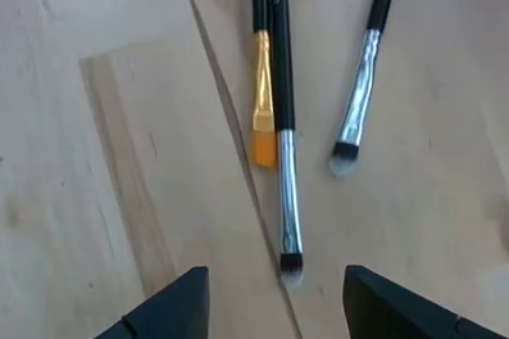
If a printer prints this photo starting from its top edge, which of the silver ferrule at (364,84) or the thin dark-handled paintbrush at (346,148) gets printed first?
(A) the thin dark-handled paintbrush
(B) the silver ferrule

B

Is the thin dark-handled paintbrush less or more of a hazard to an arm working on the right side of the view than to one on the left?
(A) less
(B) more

B

